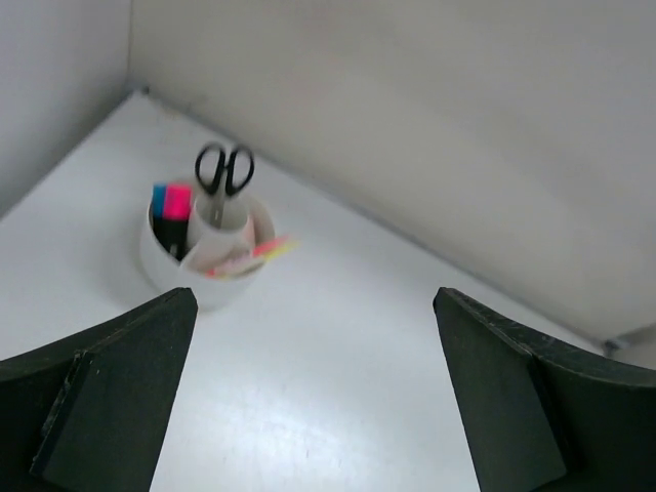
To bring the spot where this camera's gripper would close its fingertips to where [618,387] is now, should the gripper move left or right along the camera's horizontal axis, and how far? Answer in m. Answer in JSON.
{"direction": "right", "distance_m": 0.046}

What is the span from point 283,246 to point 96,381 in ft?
1.266

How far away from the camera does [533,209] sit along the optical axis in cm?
69.6

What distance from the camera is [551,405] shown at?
2.84 inches

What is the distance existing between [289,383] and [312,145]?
0.397 meters

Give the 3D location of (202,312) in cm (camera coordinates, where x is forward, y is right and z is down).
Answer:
(49.4, -15.9, 7.4)

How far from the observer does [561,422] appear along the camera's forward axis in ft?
0.227

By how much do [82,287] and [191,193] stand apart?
0.161 metres

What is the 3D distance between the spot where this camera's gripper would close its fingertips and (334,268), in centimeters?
49.1

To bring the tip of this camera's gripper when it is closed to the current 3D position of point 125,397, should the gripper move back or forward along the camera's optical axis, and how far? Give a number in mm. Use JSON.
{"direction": "back", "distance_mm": 49}

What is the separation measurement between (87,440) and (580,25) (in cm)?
61.5

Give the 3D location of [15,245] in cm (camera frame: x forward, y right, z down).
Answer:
(42.9, -34.1, -0.7)

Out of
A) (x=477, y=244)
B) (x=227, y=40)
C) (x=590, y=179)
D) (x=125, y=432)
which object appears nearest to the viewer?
(x=125, y=432)

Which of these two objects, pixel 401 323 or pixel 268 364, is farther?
pixel 401 323

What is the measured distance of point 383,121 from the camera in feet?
2.063

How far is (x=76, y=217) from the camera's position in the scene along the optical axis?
0.477 metres

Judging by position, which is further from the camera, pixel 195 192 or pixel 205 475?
pixel 195 192

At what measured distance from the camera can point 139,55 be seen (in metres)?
0.630

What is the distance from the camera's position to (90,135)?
54.8cm

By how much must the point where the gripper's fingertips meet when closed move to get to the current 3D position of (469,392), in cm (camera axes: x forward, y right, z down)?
(-3.5, 4.6, 2.4)

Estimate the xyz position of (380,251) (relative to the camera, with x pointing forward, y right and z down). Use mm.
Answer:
(715, 89, 0)

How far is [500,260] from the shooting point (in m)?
0.808

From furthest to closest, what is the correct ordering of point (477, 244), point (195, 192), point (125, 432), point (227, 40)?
point (477, 244) > point (227, 40) > point (195, 192) > point (125, 432)

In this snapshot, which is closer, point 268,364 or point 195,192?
point 195,192

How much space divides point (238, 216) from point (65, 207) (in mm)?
215

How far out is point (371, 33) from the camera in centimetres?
53.4

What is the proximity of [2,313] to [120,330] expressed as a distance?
402 mm
